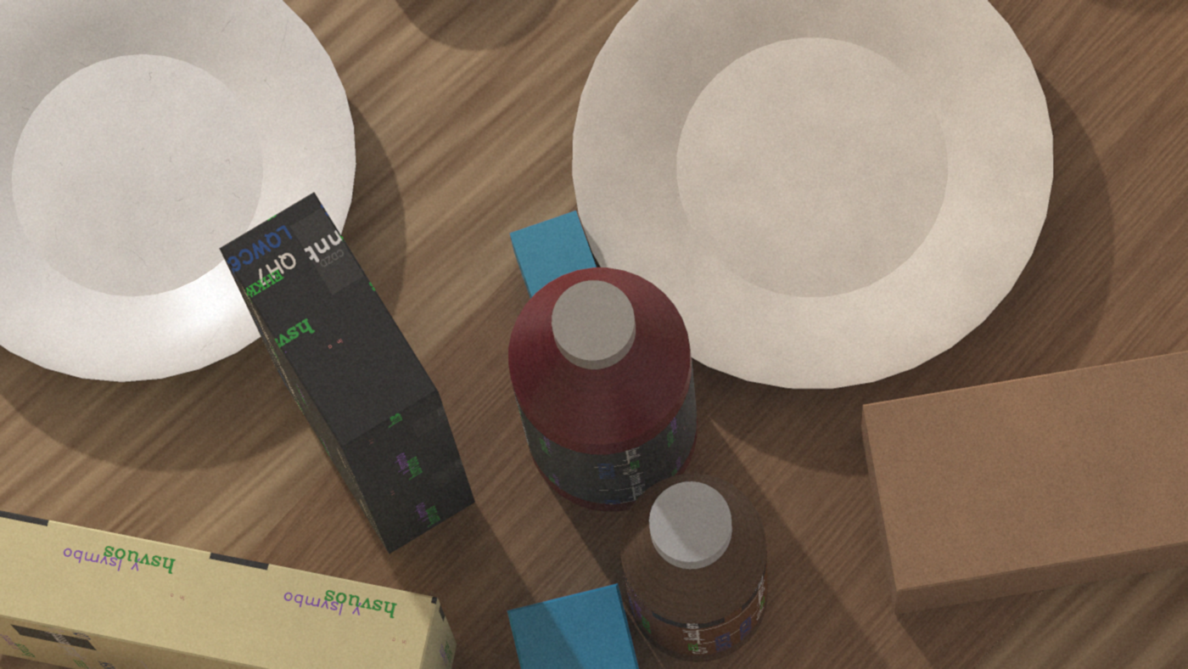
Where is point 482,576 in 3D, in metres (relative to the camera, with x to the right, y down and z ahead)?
(-0.044, 0.096, 1.708)

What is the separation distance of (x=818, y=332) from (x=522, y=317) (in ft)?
0.518

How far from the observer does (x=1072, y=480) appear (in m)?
1.659

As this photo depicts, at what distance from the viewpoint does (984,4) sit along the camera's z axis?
1.739m

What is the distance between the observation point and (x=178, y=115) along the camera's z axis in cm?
176.0

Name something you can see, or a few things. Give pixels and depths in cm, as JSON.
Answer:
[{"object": "block", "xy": [551, 250], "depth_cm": 171.2}, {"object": "plate", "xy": [815, 177], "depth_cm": 173.9}]

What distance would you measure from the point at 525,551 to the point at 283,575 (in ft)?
0.432

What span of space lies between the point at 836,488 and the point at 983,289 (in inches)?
3.87

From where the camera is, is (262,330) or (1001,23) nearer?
(262,330)

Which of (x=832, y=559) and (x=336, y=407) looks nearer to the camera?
(x=336, y=407)

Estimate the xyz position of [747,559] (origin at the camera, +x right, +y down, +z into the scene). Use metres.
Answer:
(0.057, 0.083, 1.599)

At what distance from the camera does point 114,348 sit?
1725 mm

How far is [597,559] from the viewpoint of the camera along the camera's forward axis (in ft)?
5.603

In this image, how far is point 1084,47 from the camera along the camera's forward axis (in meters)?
1.752

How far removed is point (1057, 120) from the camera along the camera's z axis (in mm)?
1745

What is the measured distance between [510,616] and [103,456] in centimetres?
18.9

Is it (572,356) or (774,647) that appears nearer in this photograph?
(572,356)

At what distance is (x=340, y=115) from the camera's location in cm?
174.1
